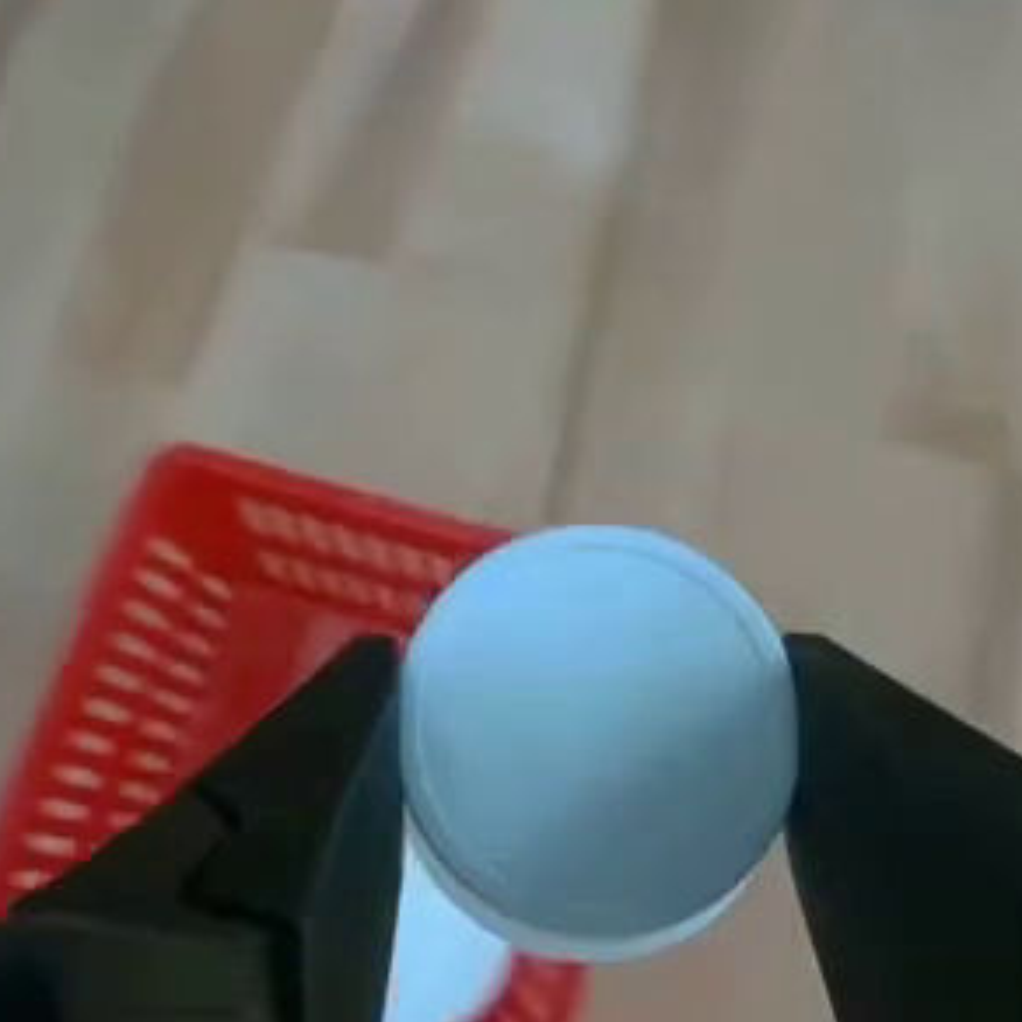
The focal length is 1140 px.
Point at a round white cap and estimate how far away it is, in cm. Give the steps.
Pixel: (600, 708)
Opposite edges: (598, 530), (598, 960)
Apparent span = 960 − 530 = 430 px
Actual span ≈ 3.6 cm
Depth = focal length × actual span ÷ apparent span = 1140 × 3.6 ÷ 430 = 9.5 cm
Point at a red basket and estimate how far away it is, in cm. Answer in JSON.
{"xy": [267, 561], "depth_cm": 26.8}
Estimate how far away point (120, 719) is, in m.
0.24
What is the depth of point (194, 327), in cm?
30.9
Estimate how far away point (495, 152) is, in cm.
32.4
